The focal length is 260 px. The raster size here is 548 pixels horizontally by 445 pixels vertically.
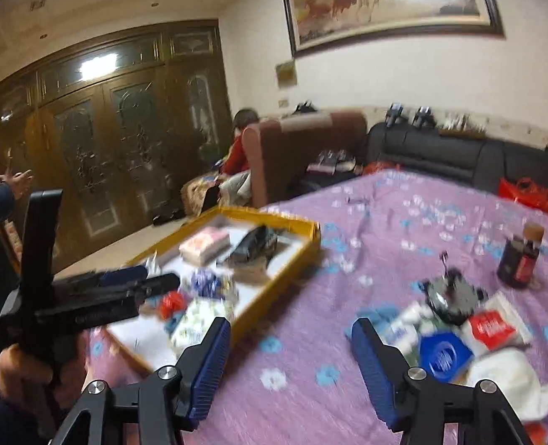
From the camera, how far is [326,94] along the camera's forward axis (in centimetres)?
212.7

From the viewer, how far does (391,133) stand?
1535 millimetres

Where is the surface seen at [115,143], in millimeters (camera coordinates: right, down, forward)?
(-1882, -989, 2552)

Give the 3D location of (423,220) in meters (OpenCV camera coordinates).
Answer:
(0.295, -0.012, 0.450)

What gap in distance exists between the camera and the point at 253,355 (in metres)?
0.239

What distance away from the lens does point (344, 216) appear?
49.3 cm

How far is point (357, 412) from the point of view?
162 millimetres

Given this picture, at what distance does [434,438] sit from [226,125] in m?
3.760

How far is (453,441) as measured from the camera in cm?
10.8

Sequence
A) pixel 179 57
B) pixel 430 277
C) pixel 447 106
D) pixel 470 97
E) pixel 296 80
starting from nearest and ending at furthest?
pixel 430 277
pixel 470 97
pixel 447 106
pixel 296 80
pixel 179 57

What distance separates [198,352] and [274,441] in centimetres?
14.2

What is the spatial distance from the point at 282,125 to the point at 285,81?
136.0 centimetres

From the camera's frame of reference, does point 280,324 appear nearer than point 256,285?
Yes

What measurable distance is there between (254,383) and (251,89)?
10.941 feet

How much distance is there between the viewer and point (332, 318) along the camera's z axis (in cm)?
27.0

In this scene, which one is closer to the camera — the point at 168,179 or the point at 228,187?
the point at 228,187

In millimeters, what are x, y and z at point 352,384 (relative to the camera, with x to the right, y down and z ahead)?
(70, 144, 189)

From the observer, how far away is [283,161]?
1562 mm

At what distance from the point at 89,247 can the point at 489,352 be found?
3485mm

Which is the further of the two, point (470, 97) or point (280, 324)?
point (470, 97)

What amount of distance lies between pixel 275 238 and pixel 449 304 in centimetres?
27.7

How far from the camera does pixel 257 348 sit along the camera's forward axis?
248 mm

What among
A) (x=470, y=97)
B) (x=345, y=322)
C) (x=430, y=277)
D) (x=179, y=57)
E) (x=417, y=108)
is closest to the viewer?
(x=345, y=322)
